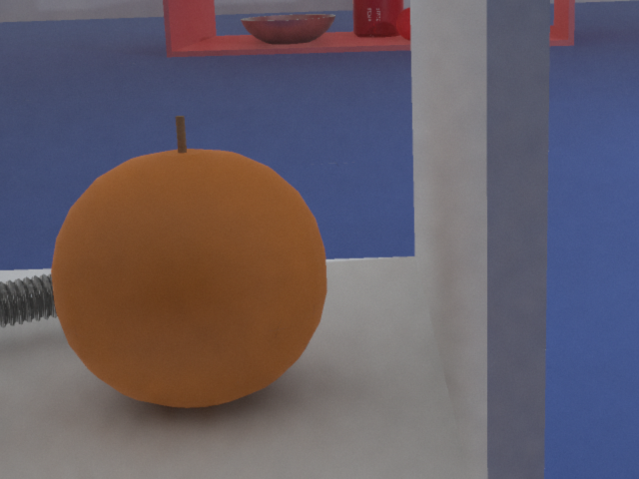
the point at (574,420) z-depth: 0.325 metres.
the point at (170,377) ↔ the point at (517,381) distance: 0.102 metres.
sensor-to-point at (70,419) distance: 0.311 metres.
